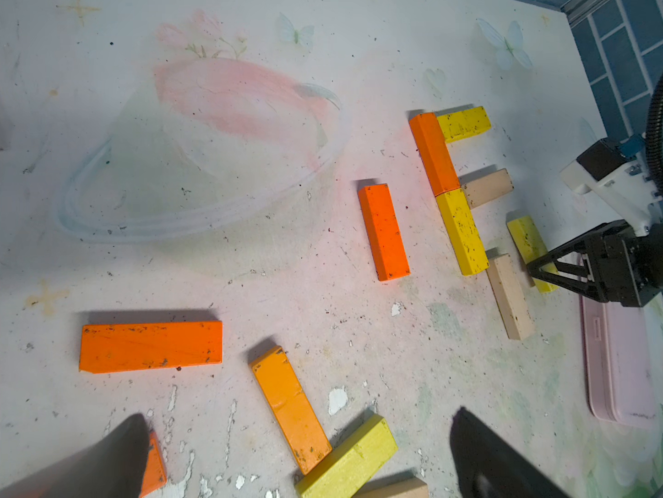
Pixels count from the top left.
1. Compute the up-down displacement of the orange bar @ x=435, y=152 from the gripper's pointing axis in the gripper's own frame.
14 mm up.
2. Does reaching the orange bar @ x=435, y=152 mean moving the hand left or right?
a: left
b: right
b
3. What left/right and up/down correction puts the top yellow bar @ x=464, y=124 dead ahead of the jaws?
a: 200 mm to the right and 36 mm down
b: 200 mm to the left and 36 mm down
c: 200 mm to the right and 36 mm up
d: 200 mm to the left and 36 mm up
c
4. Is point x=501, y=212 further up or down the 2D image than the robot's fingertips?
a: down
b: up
b
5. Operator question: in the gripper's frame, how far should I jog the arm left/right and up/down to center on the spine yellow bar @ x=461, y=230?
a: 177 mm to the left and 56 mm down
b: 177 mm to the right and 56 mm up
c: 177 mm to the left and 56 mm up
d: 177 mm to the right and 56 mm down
d
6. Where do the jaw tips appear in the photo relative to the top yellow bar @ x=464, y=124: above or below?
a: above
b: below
b
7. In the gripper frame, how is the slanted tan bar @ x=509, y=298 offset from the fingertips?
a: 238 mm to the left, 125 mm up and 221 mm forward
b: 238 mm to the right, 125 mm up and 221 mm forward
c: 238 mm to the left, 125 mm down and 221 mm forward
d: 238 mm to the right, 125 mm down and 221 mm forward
d
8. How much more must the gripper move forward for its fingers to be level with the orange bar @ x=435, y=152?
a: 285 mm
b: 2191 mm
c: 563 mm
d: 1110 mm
a
